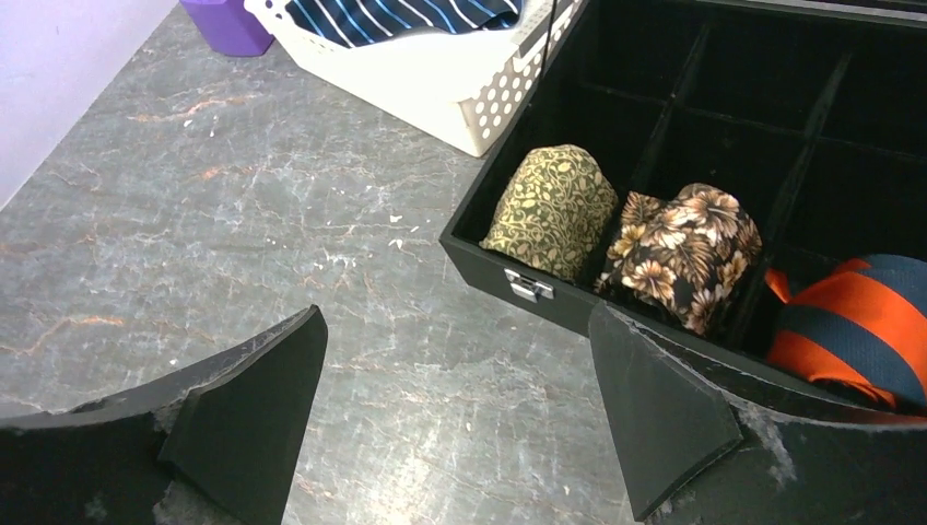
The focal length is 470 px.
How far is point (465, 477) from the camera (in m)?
0.306
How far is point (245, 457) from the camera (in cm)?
9.6
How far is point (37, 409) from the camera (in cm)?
42.0
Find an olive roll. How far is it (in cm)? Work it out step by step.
Position in the image: (552, 208)
Endpoints: (529, 265), (582, 149)
Size in pixels = √((582 − 529)² + (265 − 149)²) = 128 px
Actual size ≈ 7.4 cm
Distance = focal length × actual size ÷ size in pixels = 470 × 7.4 ÷ 128 = 27.2 cm
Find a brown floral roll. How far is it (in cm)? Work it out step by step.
Position in the image: (683, 252)
Endpoints: (621, 224), (741, 276)
Size in pixels = √((741 − 621)² + (276 − 224)²) = 131 px
Actual size ≈ 7.1 cm
Distance = focal length × actual size ÷ size in pixels = 470 × 7.1 ÷ 131 = 25.5 cm
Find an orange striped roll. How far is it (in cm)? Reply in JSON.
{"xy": [858, 328], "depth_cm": 21.4}
